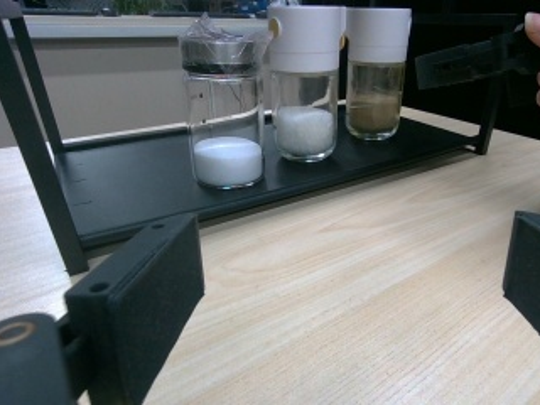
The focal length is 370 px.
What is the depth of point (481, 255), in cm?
23.1
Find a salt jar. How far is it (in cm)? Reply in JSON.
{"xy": [307, 26], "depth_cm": 27.7}
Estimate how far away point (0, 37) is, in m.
0.15
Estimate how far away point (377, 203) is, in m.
0.29
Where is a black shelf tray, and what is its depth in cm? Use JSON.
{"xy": [129, 184], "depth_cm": 28.7}
